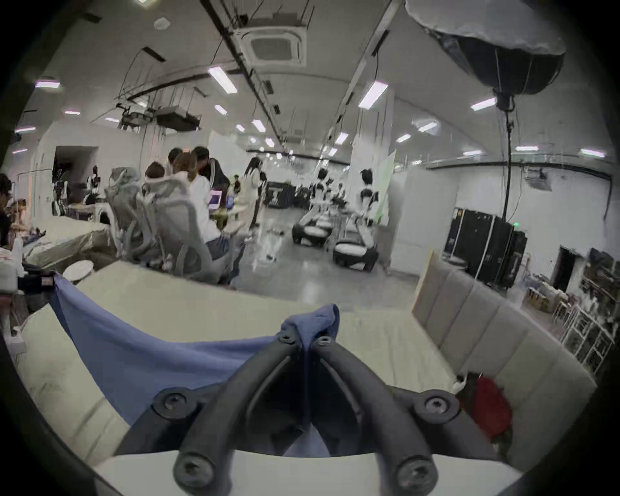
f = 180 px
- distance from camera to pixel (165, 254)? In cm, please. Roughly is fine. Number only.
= 94
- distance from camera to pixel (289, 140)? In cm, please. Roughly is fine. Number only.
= 734
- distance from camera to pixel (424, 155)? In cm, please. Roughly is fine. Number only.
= 589
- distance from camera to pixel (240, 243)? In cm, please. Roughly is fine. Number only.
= 149
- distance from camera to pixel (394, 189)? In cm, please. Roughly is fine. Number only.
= 297
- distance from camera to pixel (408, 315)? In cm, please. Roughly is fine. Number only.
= 89
